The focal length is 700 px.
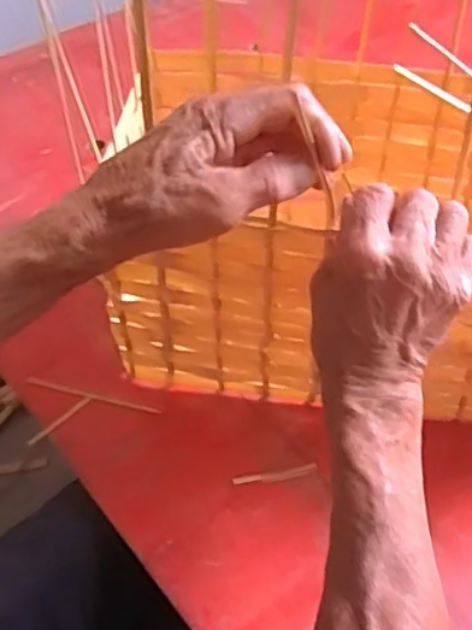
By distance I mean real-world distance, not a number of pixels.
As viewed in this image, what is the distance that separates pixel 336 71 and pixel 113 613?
1.576ft

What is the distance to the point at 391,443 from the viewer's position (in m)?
0.367

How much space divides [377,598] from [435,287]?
0.163 m

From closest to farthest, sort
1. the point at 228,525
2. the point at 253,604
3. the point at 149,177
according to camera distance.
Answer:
the point at 149,177
the point at 253,604
the point at 228,525

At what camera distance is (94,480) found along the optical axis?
1.853 ft

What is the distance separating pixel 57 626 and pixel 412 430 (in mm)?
328

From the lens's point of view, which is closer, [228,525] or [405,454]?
[405,454]

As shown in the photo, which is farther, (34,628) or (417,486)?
(34,628)

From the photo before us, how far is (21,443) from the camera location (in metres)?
1.188

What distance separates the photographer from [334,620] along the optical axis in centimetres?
32.8

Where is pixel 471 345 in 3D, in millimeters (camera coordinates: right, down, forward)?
(177, 23, 507)

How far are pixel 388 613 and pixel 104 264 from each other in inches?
8.85

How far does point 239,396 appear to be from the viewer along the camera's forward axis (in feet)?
1.968

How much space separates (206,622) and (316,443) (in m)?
0.163

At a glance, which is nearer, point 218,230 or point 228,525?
point 218,230

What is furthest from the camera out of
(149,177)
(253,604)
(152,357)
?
(152,357)

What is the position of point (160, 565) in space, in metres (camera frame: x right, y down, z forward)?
(-0.055, 0.185, 0.512)

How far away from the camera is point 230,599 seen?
48.5cm

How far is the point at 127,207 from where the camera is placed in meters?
0.354

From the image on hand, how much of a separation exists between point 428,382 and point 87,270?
297mm

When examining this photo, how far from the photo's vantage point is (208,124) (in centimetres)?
35.8

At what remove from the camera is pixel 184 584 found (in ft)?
1.636

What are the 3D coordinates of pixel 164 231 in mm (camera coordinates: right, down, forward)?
(-35, -41, 361)
